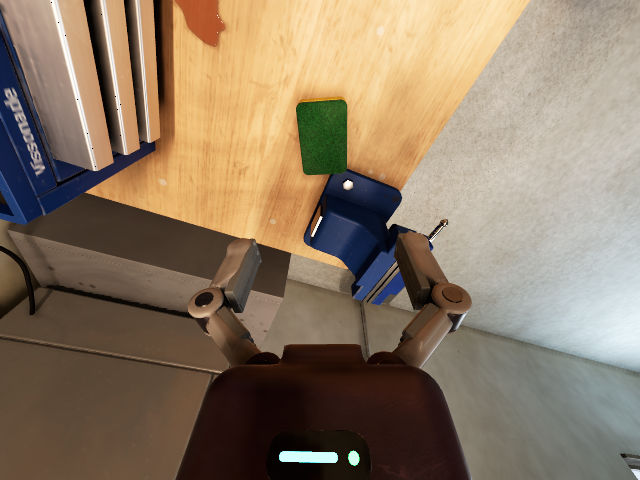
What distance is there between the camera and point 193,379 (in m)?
0.505

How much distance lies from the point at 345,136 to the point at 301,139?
0.059 meters

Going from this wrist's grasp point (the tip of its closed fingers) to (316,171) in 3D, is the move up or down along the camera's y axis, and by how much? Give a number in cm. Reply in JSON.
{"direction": "up", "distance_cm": 10.4}

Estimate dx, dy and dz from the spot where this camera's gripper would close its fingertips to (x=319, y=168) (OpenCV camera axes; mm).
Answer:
(-4, -108, 219)

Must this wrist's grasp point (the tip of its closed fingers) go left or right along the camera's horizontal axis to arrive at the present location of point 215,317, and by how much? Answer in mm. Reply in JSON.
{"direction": "left", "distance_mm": 40}

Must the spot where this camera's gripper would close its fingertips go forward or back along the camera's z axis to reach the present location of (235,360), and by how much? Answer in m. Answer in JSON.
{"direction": "back", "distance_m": 0.046}

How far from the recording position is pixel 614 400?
2270mm

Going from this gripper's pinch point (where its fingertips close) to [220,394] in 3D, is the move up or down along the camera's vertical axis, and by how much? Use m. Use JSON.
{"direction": "down", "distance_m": 0.032}

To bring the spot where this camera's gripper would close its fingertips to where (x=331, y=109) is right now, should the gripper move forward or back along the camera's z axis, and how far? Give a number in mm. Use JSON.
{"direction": "forward", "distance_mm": 170}

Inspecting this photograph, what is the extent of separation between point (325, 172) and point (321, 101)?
0.299 feet

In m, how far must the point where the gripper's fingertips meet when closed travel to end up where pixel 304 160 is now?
0.243

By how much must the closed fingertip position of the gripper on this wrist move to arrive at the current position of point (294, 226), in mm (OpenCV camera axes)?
(-52, -29, 327)

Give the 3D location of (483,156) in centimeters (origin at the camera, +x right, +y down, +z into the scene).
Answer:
(86.0, -43.9, 121.9)

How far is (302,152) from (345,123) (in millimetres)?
69

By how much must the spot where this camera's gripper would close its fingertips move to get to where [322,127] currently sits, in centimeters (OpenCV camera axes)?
(0.0, -15.1, 18.3)

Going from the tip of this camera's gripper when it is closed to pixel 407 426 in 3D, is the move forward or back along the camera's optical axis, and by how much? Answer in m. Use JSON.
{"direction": "back", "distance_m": 0.075}

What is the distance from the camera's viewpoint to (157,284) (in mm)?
538

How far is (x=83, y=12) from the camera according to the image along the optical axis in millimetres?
163

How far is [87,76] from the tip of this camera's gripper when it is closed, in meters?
0.232

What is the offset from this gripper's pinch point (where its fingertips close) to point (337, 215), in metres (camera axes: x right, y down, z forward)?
(0.023, -0.040, 0.224)
